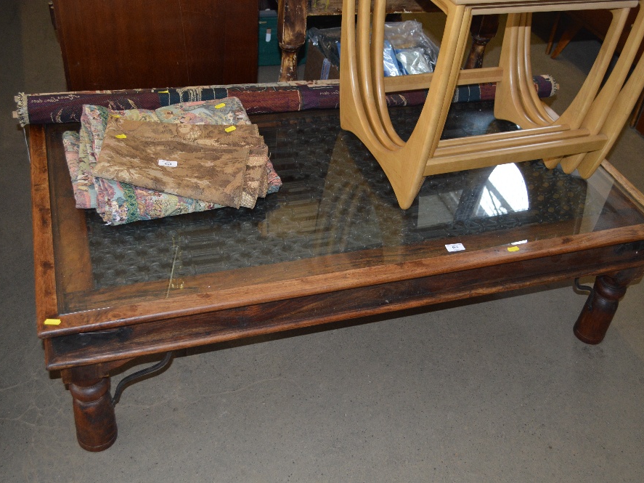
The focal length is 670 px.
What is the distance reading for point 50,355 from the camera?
1209mm

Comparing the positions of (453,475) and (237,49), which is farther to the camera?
(237,49)

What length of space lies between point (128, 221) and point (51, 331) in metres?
0.33

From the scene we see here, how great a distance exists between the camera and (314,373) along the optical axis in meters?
1.71

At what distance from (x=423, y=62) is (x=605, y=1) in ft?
3.46

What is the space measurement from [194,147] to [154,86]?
2.28ft

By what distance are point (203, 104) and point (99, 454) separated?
2.86ft

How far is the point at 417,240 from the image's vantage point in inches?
58.3

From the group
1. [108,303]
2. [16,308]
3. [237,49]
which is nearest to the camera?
[108,303]

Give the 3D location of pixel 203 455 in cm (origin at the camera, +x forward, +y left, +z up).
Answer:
(150, 26, -48)

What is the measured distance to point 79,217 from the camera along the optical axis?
1420 mm

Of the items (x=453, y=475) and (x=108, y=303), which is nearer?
(x=108, y=303)

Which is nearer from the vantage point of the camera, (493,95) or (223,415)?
(223,415)

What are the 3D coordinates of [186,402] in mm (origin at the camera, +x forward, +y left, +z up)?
(1613, 323, -386)

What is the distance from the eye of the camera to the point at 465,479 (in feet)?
4.97

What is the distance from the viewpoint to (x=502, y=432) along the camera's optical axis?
1616 millimetres

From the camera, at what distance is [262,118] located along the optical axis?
1.81 metres

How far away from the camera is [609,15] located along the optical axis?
293cm

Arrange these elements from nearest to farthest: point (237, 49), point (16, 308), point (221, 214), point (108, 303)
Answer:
point (108, 303) → point (221, 214) → point (16, 308) → point (237, 49)

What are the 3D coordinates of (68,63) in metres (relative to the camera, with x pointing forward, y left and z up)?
(2.02, 0.76, 0.53)

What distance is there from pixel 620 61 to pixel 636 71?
1.9 inches

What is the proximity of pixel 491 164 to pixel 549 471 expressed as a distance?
0.72 m

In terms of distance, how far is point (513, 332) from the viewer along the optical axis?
1.88 m
